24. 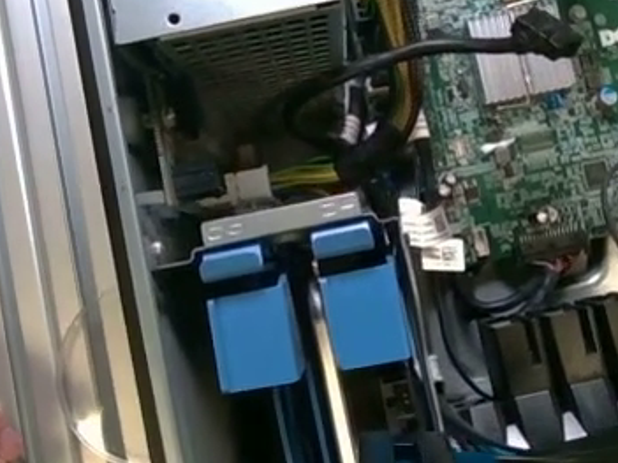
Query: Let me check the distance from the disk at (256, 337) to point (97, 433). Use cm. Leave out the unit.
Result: 20.3
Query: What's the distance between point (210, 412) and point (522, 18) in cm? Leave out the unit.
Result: 18.0
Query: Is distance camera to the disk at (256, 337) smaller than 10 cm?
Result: Nope
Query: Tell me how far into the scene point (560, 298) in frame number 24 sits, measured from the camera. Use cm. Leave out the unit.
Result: 33.3
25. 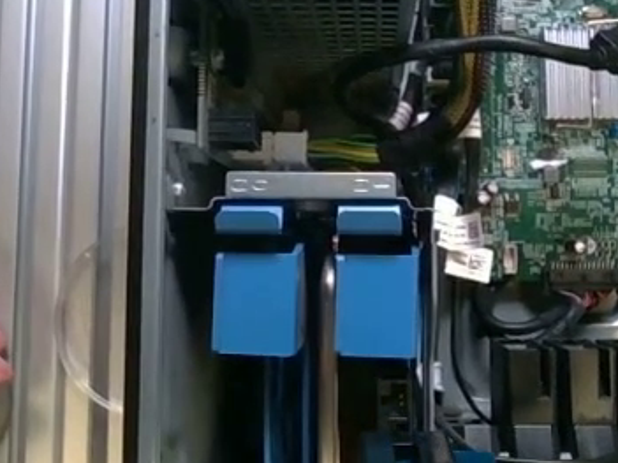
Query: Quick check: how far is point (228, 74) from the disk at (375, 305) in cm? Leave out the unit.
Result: 8.5
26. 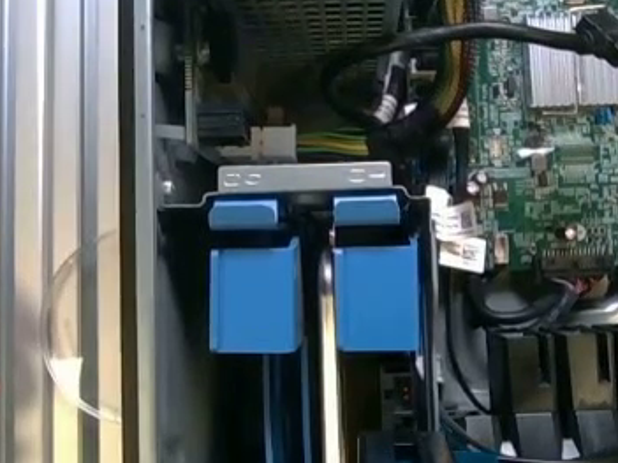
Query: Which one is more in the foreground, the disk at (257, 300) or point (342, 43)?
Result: disk at (257, 300)
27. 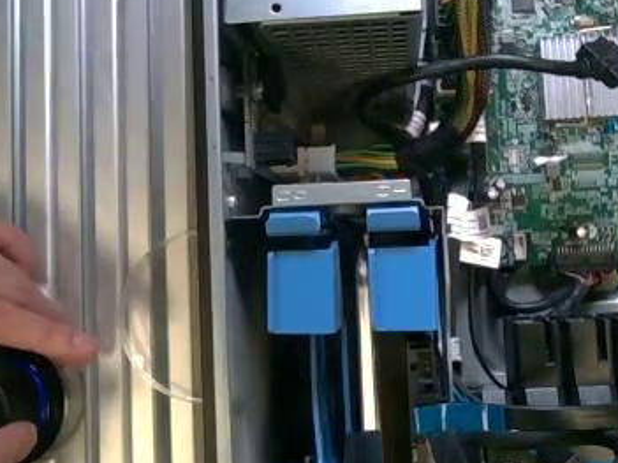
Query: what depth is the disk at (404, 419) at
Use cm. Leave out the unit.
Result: 22.1
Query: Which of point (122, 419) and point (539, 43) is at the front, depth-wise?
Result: point (539, 43)
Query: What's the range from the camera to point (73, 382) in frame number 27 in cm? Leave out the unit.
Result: 38.9
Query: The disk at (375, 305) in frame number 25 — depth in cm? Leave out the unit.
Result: 17.9
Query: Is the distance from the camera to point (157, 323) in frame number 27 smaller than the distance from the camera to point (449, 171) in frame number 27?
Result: Nope
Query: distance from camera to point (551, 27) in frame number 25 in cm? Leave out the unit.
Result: 30.7
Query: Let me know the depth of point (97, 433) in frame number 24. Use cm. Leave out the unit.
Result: 35.9
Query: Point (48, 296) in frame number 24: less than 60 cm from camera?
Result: Yep
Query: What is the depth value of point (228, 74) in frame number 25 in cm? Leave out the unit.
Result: 21.0
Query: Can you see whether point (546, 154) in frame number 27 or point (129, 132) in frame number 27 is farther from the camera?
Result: point (129, 132) in frame number 27
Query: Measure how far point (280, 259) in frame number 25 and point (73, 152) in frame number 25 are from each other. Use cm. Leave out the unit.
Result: 21.4
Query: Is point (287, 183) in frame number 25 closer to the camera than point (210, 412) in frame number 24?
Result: Yep
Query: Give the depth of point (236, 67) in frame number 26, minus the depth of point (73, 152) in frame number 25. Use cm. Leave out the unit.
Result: -13.6
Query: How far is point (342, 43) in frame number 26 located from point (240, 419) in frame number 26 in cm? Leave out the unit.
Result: 13.0
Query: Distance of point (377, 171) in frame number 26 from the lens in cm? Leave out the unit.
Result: 17.6
